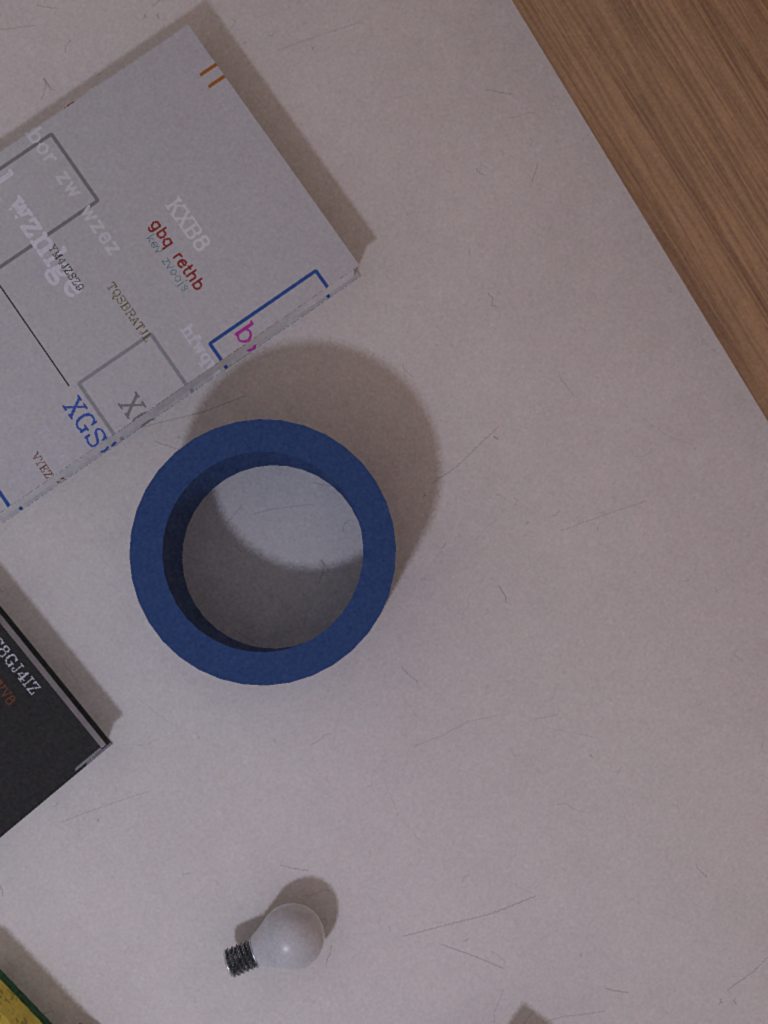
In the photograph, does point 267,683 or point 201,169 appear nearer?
point 267,683

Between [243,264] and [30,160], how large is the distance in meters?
0.098

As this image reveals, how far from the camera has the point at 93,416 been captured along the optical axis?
521 mm

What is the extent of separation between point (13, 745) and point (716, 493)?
0.303m

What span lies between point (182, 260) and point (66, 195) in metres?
0.055

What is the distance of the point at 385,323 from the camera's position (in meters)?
0.543

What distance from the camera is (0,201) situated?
0.528 m

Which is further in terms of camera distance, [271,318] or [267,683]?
[271,318]

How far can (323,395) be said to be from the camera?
54.0 centimetres

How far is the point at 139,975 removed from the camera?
52.3cm

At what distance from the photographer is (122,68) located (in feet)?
1.748

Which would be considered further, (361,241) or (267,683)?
(361,241)

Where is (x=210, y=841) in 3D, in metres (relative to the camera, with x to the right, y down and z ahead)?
(-0.071, 0.134, 0.527)

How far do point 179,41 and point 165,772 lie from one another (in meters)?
0.301

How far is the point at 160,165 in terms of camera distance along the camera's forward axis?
0.529 metres

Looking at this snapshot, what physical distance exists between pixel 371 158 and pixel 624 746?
0.268 m

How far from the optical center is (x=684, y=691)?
0.531 m

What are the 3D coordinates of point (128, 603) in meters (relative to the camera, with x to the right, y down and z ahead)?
(-0.106, 0.038, 0.534)

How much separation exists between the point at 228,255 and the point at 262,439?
8.6 cm

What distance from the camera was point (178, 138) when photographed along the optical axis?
529 mm

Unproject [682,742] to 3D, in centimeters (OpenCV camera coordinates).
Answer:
(12.2, 9.5, 52.9)
